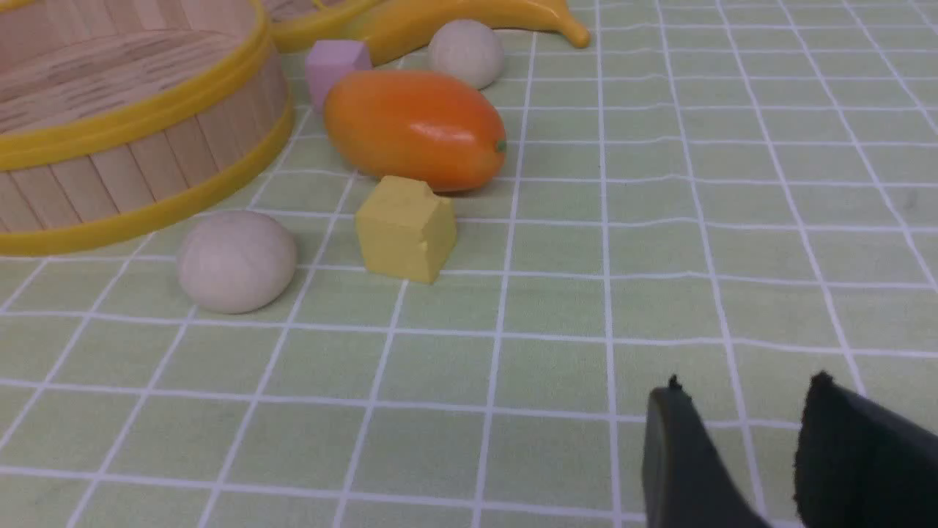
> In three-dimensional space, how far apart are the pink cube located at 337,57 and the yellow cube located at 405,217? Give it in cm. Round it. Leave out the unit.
17
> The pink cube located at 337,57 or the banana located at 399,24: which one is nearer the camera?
pink cube
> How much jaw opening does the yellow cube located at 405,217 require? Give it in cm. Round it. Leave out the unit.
5
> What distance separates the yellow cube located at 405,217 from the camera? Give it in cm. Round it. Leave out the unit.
30
